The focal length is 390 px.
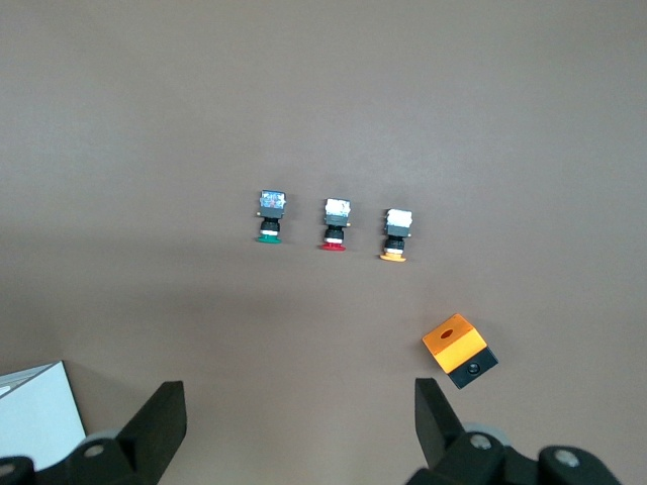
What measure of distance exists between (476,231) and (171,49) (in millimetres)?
538

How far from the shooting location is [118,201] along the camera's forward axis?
604 millimetres

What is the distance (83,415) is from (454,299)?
64.2cm

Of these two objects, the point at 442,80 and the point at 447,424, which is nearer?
the point at 447,424

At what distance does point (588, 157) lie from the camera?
1.944 feet

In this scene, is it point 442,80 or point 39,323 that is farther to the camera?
point 39,323

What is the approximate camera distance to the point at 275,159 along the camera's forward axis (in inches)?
23.44

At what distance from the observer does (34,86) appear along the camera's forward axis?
0.58 m

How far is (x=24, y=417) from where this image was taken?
0.54 meters

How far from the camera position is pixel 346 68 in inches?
22.74

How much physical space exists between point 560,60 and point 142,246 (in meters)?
0.70

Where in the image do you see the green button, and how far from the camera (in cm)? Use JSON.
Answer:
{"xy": [270, 216], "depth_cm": 57.8}

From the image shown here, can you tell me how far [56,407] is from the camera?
0.59m

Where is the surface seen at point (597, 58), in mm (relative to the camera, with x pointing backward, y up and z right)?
(-574, 276, 403)

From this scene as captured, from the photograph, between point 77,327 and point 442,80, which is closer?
point 442,80

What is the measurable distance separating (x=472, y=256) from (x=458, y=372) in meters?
0.18

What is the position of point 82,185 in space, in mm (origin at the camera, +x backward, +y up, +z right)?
(-601, 91, -377)

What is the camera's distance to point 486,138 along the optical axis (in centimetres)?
59.0
